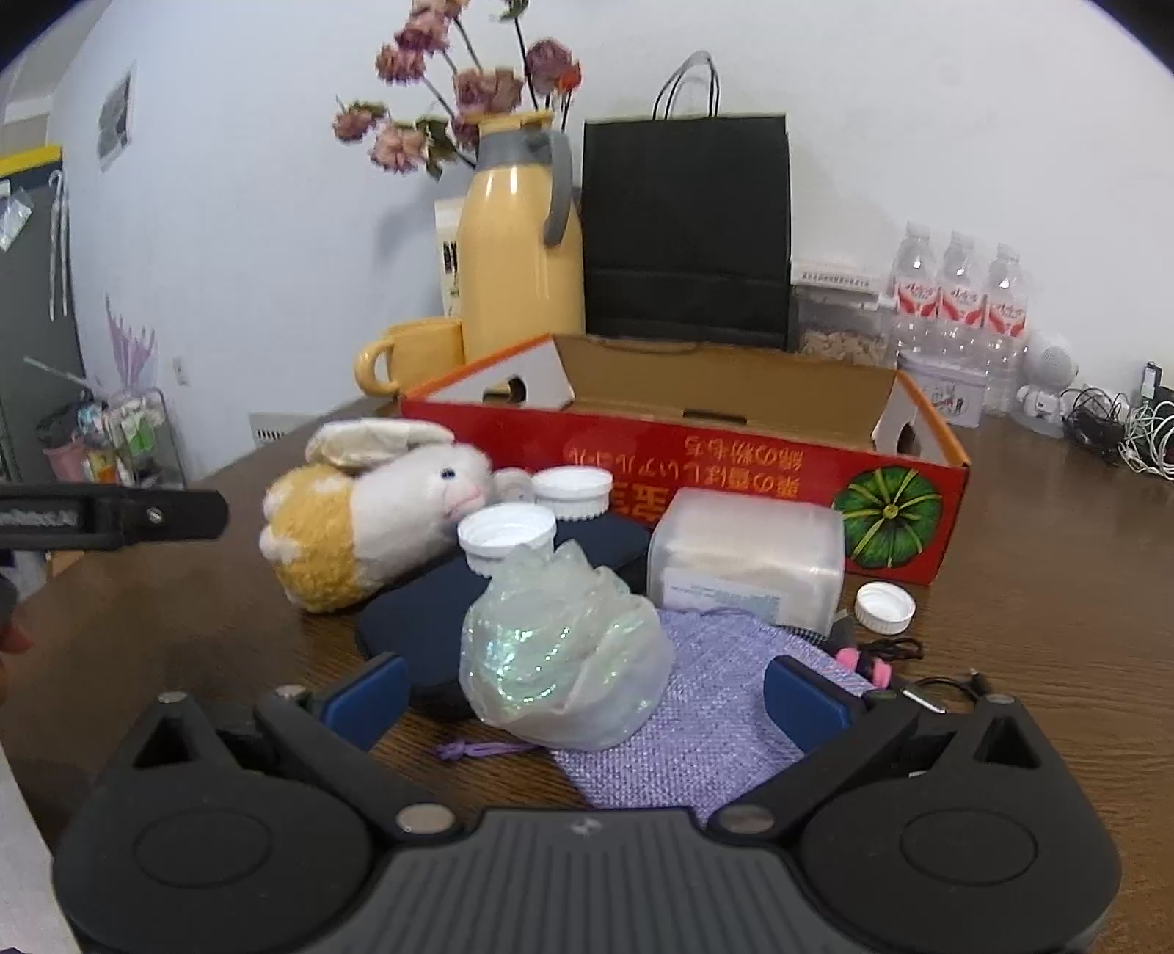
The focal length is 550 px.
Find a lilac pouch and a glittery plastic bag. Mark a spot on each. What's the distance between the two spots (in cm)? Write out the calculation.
Lilac pouch: at (711, 743), depth ~ 16.1 cm
Glittery plastic bag: at (564, 657), depth ~ 13.8 cm
Offset in the image plane ~ 5.7 cm
Depth offset = 16.1 - 13.8 = 2.3 cm
Distance = sqrt(offset in the image plane**2 + depth offset**2) = sqrt(5.7**2 + 2.3**2) = 6.1 cm
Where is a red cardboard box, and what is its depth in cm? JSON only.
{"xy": [829, 409], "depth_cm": 43.5}
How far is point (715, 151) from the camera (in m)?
0.49
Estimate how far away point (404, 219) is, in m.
0.79
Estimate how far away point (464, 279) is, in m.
0.54
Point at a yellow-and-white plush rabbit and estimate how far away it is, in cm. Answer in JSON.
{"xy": [381, 494], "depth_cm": 23.8}
